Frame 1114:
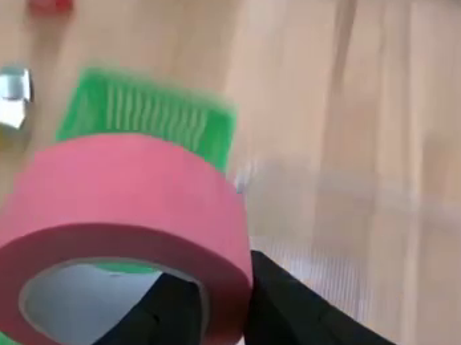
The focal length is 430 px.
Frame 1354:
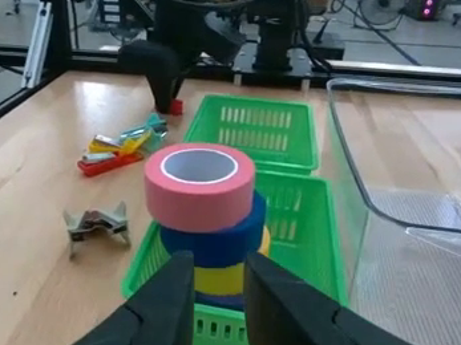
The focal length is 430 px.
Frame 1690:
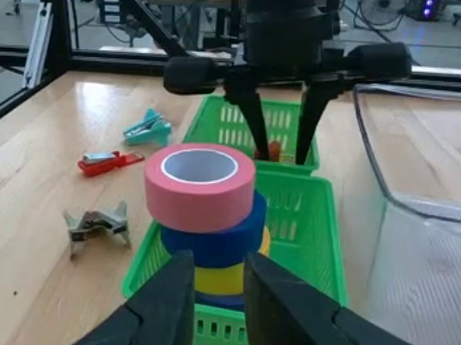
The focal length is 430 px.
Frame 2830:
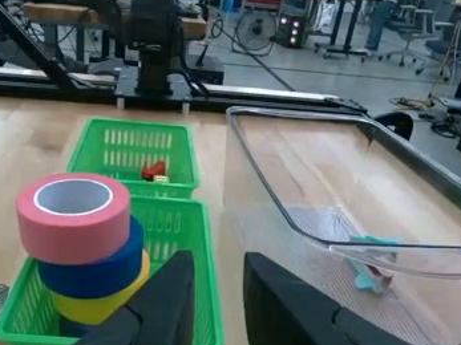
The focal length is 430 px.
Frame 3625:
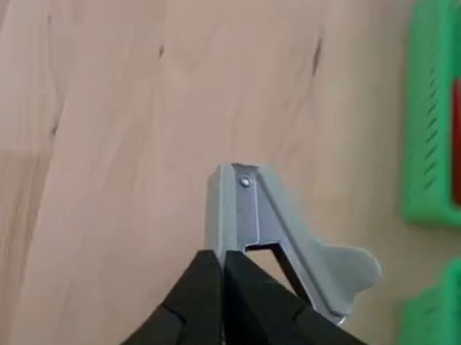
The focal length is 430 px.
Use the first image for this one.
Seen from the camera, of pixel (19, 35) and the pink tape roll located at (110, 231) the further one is pixel (19, 35).
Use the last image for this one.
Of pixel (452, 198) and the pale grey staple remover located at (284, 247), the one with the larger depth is pixel (452, 198).
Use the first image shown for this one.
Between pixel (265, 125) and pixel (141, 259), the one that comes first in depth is pixel (141, 259).
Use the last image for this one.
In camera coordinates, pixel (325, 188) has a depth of 9.0 inches.
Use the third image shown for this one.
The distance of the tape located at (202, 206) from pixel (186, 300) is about 5.4 inches.
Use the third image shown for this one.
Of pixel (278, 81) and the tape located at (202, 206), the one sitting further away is pixel (278, 81).
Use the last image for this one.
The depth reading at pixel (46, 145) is 8.8 inches.
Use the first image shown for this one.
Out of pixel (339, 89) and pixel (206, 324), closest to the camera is pixel (206, 324).
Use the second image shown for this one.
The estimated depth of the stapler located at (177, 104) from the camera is 22.6 inches.
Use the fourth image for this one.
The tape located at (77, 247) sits 8.1 inches from the camera.
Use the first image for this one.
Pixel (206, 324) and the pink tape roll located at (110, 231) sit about 1.3 inches from each other.
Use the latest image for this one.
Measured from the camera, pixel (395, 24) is 10.4 inches away.
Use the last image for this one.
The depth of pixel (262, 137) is 9.2 inches.
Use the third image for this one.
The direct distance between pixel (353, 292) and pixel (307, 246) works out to 1.8 inches.
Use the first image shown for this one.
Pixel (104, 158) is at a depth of 3.7 inches.
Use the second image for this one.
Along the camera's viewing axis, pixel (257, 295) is 3.6 inches out.
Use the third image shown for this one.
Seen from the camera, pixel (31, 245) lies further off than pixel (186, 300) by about 9.3 inches.
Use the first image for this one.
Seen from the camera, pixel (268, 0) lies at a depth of 16.8 inches.
